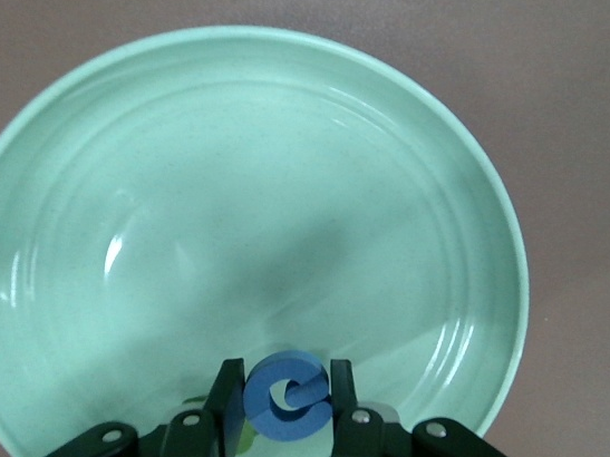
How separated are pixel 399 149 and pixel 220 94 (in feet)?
0.214

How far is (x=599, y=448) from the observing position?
198 millimetres

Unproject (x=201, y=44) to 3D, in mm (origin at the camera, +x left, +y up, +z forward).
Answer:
(31, 55, 127)

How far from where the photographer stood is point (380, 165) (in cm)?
15.6

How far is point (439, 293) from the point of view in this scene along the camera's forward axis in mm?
169

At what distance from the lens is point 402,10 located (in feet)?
0.488

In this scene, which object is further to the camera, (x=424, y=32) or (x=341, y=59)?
(x=424, y=32)

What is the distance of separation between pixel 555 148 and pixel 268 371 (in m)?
0.135

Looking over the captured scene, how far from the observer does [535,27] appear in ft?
0.497

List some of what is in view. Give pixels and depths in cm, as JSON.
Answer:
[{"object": "pale green plate", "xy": [424, 214], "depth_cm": 16.1}]

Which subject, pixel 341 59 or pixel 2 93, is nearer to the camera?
pixel 341 59

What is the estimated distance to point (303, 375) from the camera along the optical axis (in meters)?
0.143

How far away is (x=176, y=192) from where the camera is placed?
0.522 feet

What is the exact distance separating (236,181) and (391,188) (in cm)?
5.7

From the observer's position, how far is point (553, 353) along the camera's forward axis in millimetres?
185

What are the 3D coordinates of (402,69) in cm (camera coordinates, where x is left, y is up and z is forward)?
(-3.5, 5.7, 15.4)

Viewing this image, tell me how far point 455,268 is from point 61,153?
0.147 metres
